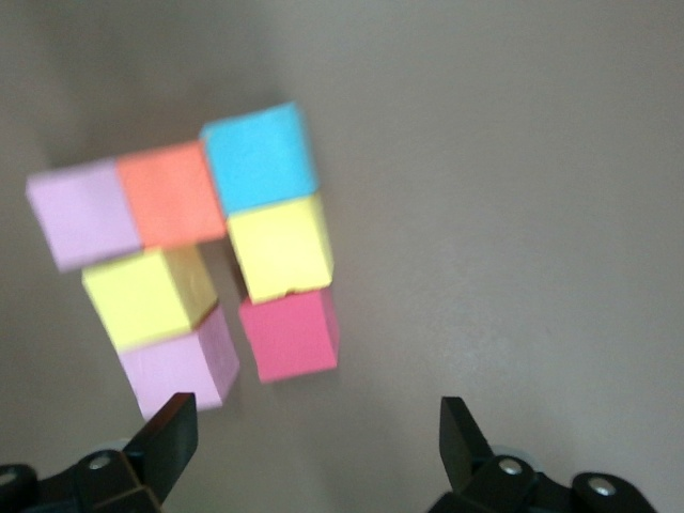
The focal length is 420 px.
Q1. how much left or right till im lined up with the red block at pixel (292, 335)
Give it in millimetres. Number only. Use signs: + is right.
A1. -28

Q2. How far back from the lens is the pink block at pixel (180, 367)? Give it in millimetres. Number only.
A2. 304

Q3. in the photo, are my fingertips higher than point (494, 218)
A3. no

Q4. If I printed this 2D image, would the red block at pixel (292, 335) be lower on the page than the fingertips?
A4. no

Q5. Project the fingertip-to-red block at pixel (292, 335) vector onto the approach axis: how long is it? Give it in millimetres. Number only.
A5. 134

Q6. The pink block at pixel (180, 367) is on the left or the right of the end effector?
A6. left

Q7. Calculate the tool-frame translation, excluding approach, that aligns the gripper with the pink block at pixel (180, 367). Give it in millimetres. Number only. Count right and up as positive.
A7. (-112, -28)

